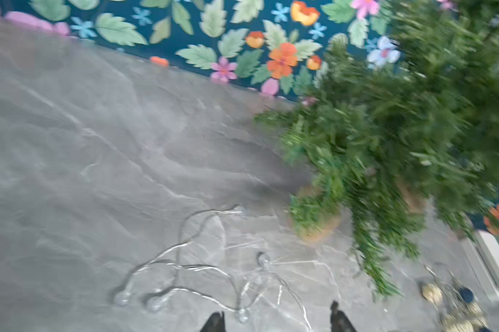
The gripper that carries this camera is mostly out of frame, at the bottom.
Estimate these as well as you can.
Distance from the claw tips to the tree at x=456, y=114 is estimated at 22.9 centimeters.
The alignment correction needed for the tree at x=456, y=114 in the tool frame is 15.7 centimeters to the right and 4.0 centimeters up.
